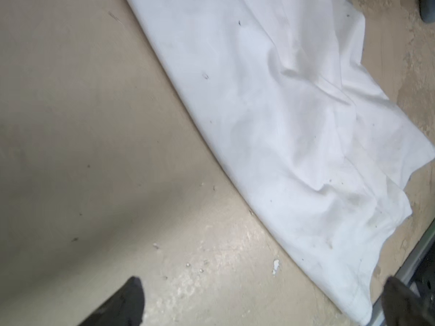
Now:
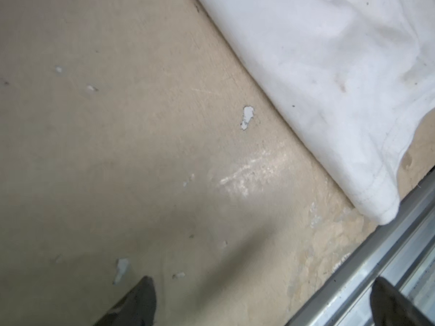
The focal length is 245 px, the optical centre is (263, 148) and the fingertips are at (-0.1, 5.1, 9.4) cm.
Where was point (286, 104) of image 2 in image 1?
[299, 258]
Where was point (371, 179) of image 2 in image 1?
[352, 298]
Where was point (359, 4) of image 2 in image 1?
[337, 184]
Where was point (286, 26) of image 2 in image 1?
[297, 215]
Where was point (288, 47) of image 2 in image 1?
[299, 228]
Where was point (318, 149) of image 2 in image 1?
[317, 281]
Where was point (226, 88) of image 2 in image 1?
[264, 252]
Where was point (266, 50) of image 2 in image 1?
[288, 233]
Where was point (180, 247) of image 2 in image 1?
out of view
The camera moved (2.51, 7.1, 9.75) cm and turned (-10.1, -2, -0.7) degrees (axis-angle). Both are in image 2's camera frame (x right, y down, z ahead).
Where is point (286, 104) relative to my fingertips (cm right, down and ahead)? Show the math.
Match in image 1: (299, 258)
Lens distortion: small, but non-square pixels can throw off triangulation
Estimated depth ~ 12.1 cm
Right of the camera ~ 1.1 cm
Down from the camera ~ -2.0 cm
From the fingertips = (right, down, depth) - fingertips = (1.1, -2.0, 12.1) - (-0.1, 5.1, 9.4) = (1.2, -7.1, 2.7) cm
Would the fingertips close on that exact spot? no
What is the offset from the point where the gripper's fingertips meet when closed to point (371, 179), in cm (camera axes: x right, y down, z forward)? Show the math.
Match in image 1: (352, 298)
Lens distortion: small, but non-square pixels can throw off triangulation
Estimated depth ~ 13.8 cm
Right of the camera = (x - centre x) * depth / focal length = (371 - 263) * 13.8 / 245 = 6.1 cm
Down from the camera = (y - centre y) * depth / focal length = (179 - 148) * 13.8 / 245 = 1.7 cm
From the fingertips = (right, down, depth) - fingertips = (6.1, 1.7, 13.8) - (-0.1, 5.1, 9.4) = (6.2, -3.4, 4.4) cm
Would the fingertips close on that exact spot? no
